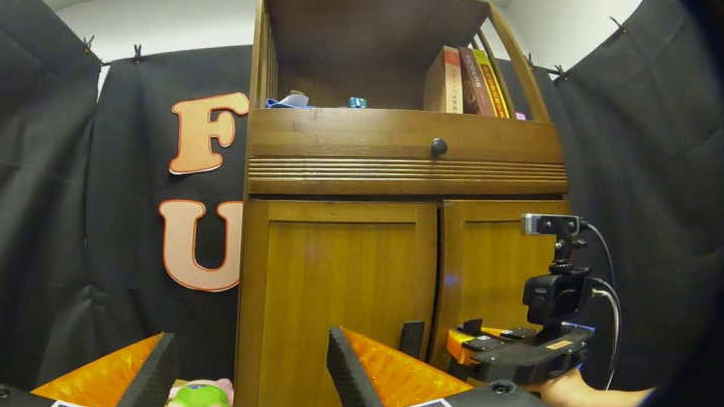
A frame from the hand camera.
I need the actual distance from the shoe cabinet @ column 401, row 225 to the spot at pixel column 435, row 248, not the on-screen one.
Answer:
About 0.067 m.
The green plush toy @ column 201, row 399 or the shoe cabinet @ column 401, row 225: which one is farther away from the camera?
Answer:
The green plush toy.
Find the depth of the spot at pixel column 228, row 228.
Answer:
About 0.858 m.
How much is the distance from the green plush toy @ column 201, row 399 to the dark knob @ column 438, row 148?
Answer:
About 0.790 m.
What is the depth value of the spot at pixel column 155, row 22?
Answer:
About 1.427 m.
Is the dark knob @ column 438, row 148 more remote from the camera than the spot at pixel column 331, row 79? (yes/no)
Answer:
No.
Range to the spot at pixel column 172, row 156?
Answer:
About 0.866 m.
